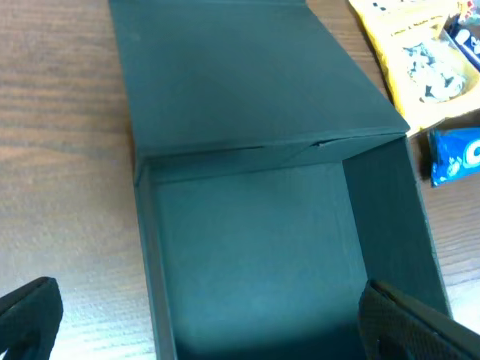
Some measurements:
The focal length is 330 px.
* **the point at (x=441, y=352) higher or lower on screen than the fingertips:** lower
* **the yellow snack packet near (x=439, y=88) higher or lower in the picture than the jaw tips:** higher
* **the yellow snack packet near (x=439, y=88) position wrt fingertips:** right by 23 centimeters, up by 1 centimeter and forward by 26 centimeters
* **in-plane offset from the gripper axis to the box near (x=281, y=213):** right by 7 centimeters, down by 8 centimeters
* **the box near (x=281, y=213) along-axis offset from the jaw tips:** 18 centimeters
